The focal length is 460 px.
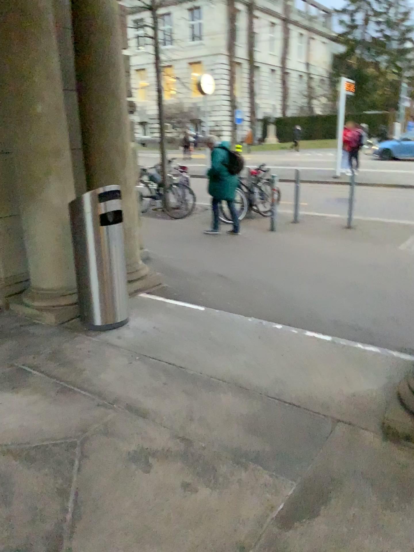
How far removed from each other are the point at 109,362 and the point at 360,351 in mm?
1604

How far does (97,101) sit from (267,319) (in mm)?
2292

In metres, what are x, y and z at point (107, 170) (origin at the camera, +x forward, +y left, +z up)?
(3.88, 0.83, 0.84)

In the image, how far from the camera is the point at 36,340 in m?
3.21

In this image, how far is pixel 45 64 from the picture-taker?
319 centimetres

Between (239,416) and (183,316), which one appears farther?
(183,316)

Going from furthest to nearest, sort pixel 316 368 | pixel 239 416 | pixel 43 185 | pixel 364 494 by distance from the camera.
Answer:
pixel 43 185 → pixel 316 368 → pixel 239 416 → pixel 364 494

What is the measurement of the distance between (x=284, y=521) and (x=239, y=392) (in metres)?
0.87

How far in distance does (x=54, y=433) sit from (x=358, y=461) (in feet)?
4.60

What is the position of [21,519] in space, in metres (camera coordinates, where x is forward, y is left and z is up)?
(1.72, 0.69, -0.94)

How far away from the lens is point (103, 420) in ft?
7.51

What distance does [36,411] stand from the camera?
2.38 metres

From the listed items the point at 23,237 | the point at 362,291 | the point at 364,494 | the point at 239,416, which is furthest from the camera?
the point at 362,291

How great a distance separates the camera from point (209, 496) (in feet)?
5.90

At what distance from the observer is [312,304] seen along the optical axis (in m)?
4.22

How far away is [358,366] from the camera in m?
2.76

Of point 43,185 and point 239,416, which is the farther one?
point 43,185

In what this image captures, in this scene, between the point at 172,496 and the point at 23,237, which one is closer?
the point at 172,496

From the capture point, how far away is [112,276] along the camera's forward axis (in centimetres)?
336

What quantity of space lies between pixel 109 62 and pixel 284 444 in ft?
10.1

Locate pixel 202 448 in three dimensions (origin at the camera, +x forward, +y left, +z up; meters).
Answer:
(2.06, 0.02, -0.81)

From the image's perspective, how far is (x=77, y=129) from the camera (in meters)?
4.03

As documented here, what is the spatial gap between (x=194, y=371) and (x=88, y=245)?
1192 mm
